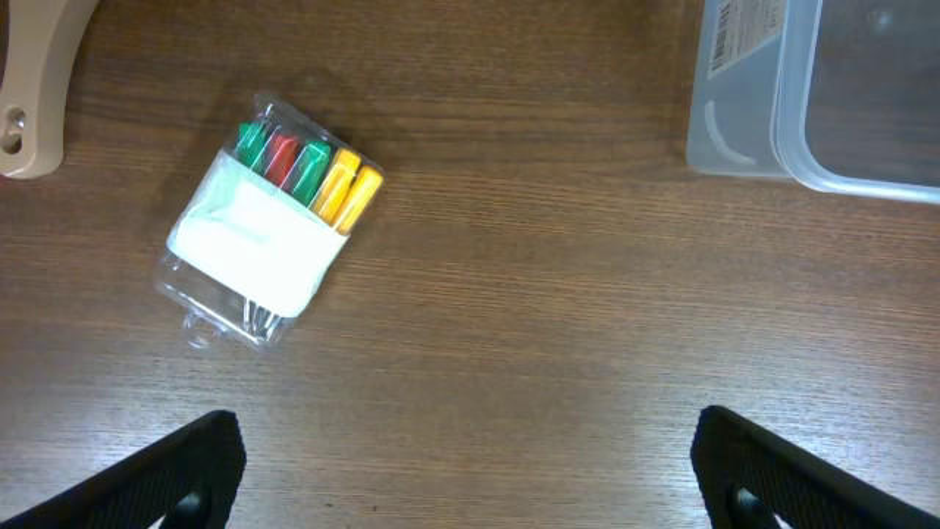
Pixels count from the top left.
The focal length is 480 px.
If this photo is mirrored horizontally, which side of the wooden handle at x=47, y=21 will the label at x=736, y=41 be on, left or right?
left
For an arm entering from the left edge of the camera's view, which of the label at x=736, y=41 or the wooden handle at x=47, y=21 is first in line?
the wooden handle
